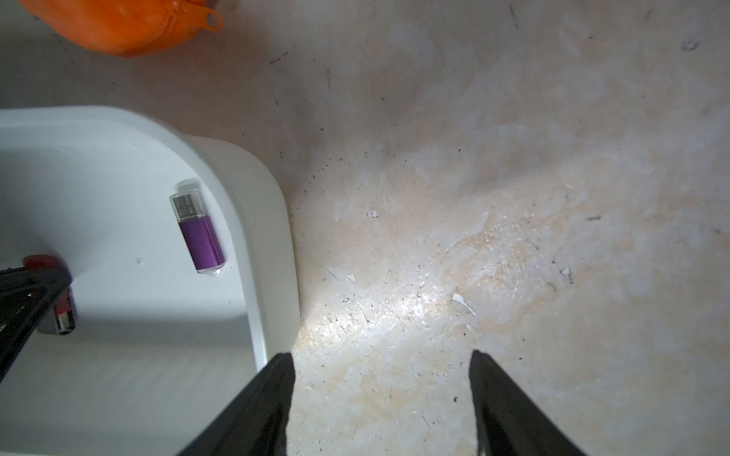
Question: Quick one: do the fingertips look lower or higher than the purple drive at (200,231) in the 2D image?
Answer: In the 2D image, the fingertips appear lower than the purple drive at (200,231).

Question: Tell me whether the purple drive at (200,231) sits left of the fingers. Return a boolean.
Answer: true

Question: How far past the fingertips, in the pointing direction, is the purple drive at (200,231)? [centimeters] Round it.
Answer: 8 cm ahead.

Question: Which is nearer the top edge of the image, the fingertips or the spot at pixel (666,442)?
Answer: The fingertips are nearer the top of the image than the spot at pixel (666,442).

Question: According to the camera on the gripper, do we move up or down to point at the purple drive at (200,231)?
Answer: The answer is up.

